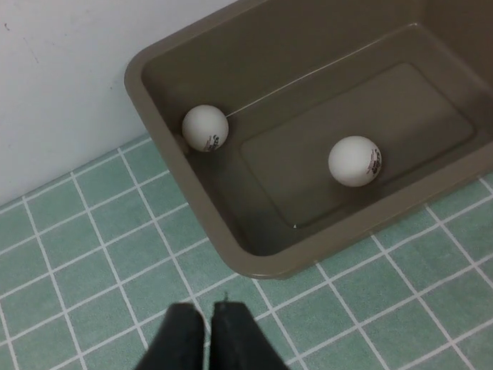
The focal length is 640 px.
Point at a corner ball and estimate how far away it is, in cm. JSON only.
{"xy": [205, 129], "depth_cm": 53.5}
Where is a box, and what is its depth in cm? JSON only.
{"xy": [274, 259], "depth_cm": 40.1}
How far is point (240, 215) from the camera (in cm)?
52.4
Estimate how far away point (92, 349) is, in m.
0.487
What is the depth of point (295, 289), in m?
0.481
